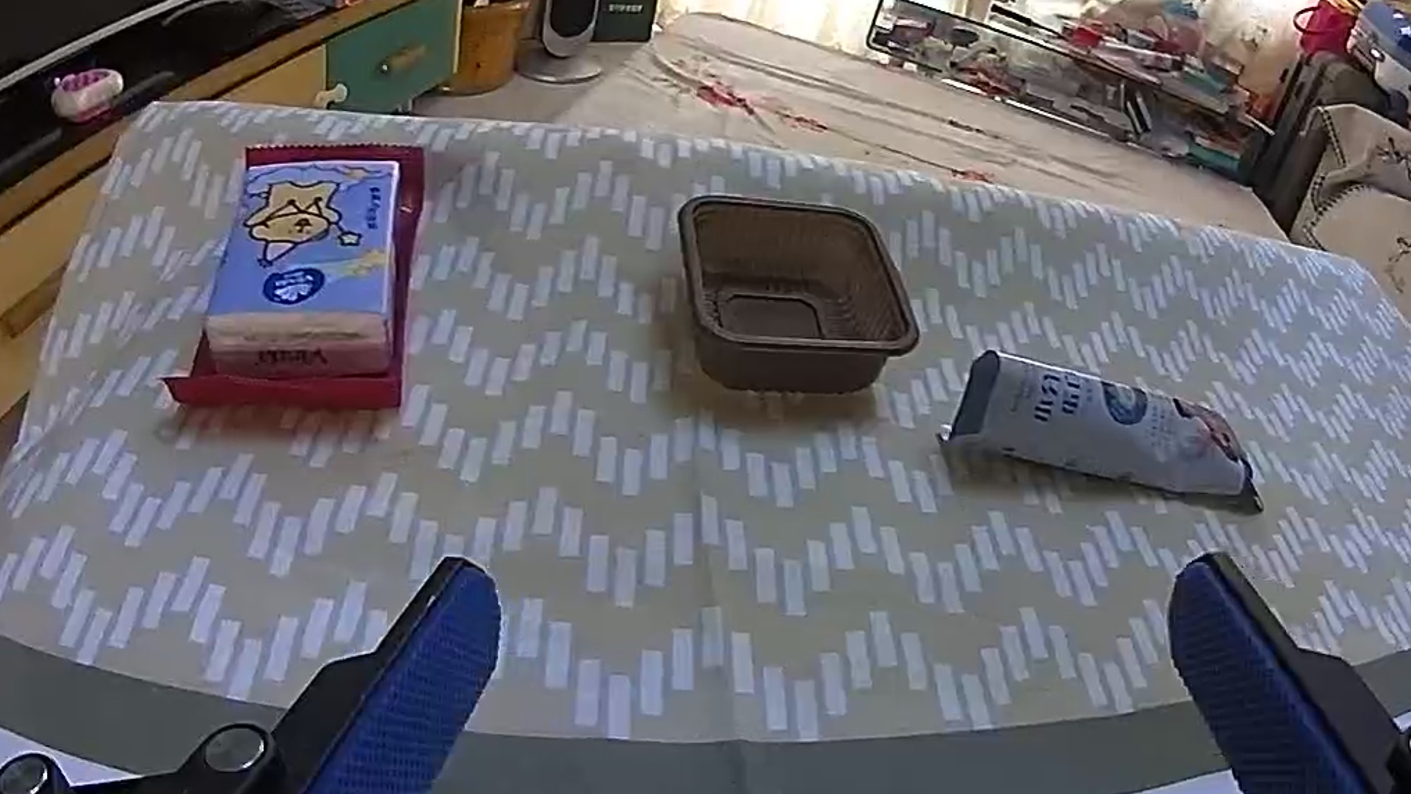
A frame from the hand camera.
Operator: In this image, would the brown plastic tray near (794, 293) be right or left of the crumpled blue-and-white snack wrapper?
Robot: left
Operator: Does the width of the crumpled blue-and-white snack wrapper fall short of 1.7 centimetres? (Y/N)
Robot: N
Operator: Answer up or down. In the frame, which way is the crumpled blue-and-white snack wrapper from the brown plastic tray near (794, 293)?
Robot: down
